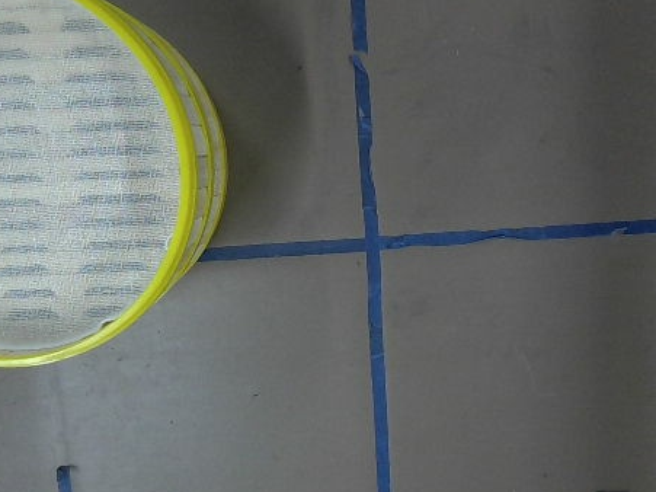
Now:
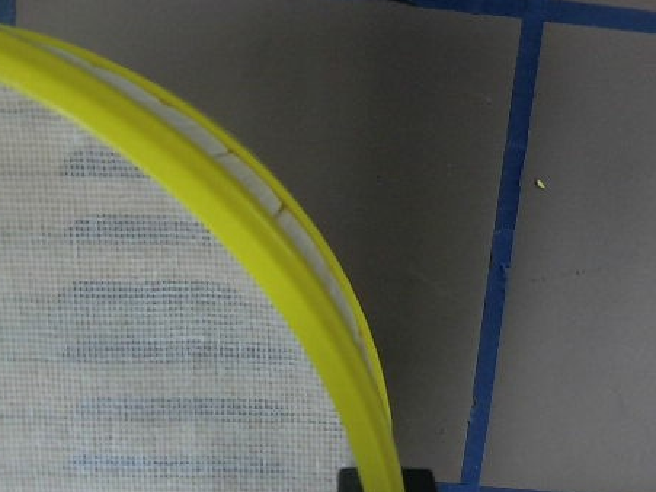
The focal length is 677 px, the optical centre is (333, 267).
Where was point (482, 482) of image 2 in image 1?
out of view
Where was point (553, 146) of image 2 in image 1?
out of view
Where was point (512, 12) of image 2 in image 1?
out of view
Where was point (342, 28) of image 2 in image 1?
out of view
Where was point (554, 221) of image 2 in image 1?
out of view
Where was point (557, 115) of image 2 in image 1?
out of view
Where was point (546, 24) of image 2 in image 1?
out of view
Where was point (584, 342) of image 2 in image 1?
out of view
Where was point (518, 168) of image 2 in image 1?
out of view
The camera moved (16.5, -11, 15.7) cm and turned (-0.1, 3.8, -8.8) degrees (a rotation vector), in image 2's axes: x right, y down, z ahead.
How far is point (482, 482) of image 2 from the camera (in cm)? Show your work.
Match in image 1: out of view, so can't triangulate
Depth ≈ 34.6 cm
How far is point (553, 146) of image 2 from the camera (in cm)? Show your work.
Match in image 1: out of view, so can't triangulate
Depth ≈ 31.8 cm
